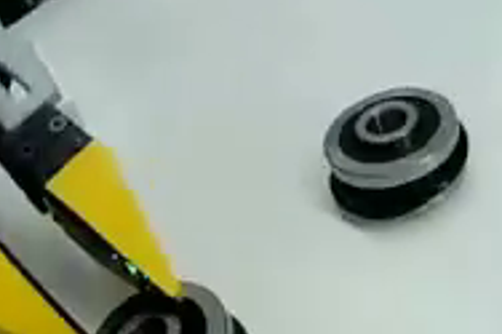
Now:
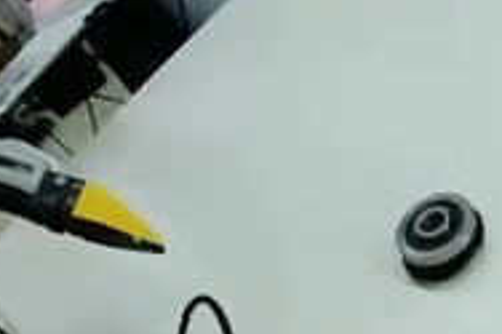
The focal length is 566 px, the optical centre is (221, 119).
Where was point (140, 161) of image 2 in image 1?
[99, 21]
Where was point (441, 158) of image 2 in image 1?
[428, 56]
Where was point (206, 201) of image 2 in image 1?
[129, 64]
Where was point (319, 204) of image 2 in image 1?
[251, 84]
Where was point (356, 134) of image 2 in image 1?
[327, 14]
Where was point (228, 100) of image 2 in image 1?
out of view
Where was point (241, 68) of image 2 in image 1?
out of view
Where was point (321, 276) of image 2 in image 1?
[217, 172]
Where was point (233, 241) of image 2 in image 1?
[135, 111]
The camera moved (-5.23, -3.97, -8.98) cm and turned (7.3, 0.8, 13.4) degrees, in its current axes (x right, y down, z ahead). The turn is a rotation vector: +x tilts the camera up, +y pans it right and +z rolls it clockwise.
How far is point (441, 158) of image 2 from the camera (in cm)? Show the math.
In image 1: (428, 56)
Lens distortion: too large to triangulate
Depth ≈ 31.6 cm
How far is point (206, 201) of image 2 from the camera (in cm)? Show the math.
In image 1: (129, 64)
Lens distortion: small
Without the rotation = (129, 64) rotated by (-7.3, -0.8, -13.4) degrees = (119, 159)
Parallax in x = 119 - 206 = -87 px
Pixels from centre = 119 - 221 = -102 px
Depth = (focal length * move right - pixels from centre * move ahead) / parallax = (566 * (-5.23) - (-102) * (-8.98)) / (-87) = (-2960.18 - 915.96) / (-87) = -3876.14 / (-87) = 44.6 cm
